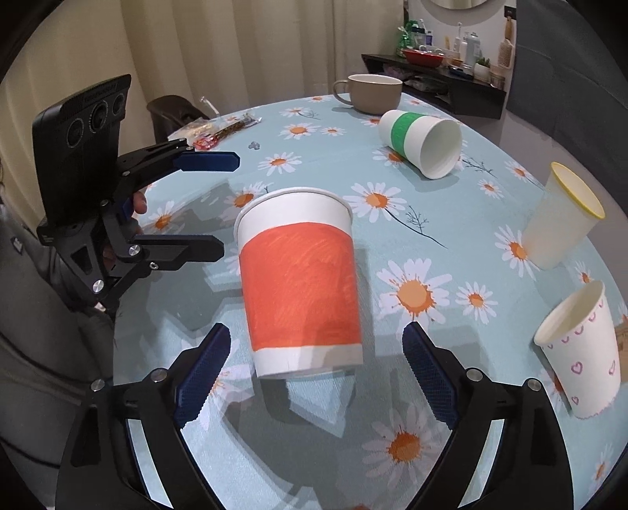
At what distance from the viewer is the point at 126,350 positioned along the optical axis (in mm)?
143

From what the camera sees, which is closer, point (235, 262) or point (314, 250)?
point (314, 250)

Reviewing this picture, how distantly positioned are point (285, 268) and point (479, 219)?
0.208m

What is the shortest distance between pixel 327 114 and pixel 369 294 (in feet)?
1.171

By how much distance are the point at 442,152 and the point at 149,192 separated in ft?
1.269

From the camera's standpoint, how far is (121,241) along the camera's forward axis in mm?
99

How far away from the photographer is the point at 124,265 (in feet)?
0.320

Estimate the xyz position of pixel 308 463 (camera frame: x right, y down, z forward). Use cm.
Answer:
(-0.3, 11.3, 10.0)

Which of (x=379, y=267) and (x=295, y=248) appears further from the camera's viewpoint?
(x=379, y=267)

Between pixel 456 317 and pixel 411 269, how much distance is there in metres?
0.051

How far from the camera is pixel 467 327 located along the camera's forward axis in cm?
14.0

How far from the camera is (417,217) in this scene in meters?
0.205

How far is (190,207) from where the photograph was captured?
240mm

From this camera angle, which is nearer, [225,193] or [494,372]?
[494,372]

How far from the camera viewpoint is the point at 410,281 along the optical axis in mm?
167

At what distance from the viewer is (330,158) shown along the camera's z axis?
27.3 cm

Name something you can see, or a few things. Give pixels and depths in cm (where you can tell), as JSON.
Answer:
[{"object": "beige mug", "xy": [374, 91], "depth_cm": 32.2}, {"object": "green-banded paper cup", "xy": [422, 141], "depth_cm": 20.2}, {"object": "yellow-rimmed cup", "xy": [561, 219]}, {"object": "orange-banded paper cup", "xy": [300, 283], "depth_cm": 10.4}]

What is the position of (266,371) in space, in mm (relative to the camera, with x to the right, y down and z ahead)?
(-20, 47, 94)
